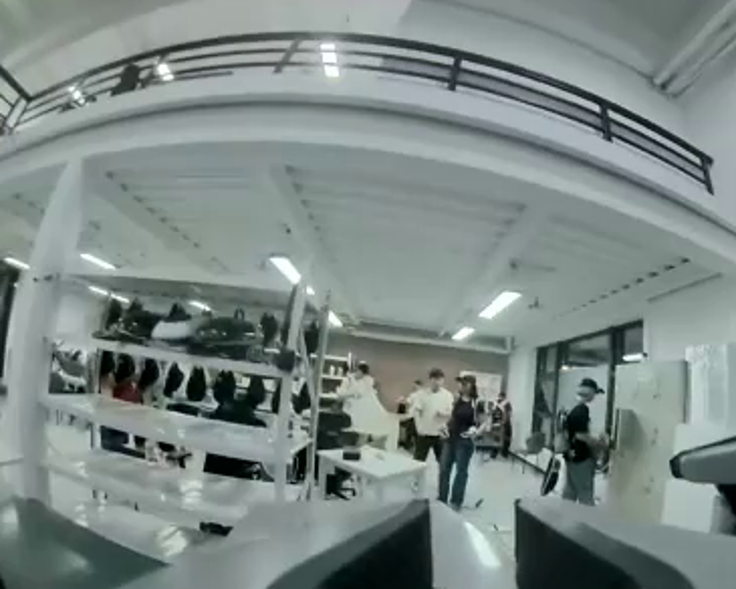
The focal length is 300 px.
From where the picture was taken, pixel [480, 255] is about 315 centimetres away.
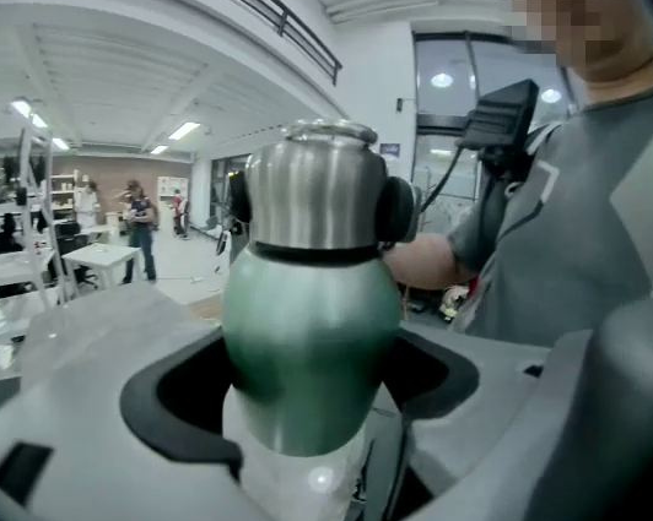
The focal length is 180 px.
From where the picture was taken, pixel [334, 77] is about 216 centimetres away.
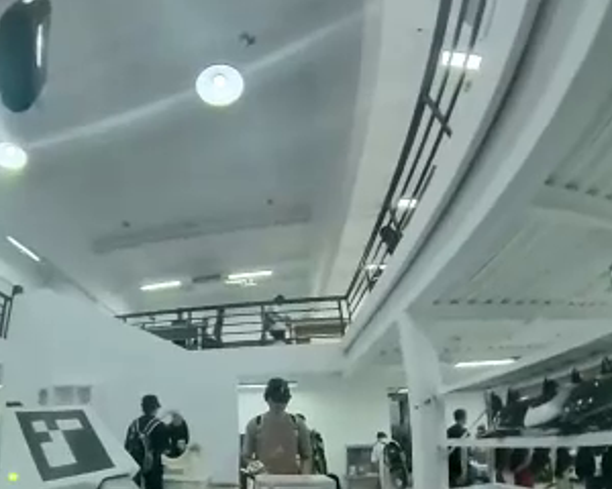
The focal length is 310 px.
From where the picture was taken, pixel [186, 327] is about 530 centimetres away.
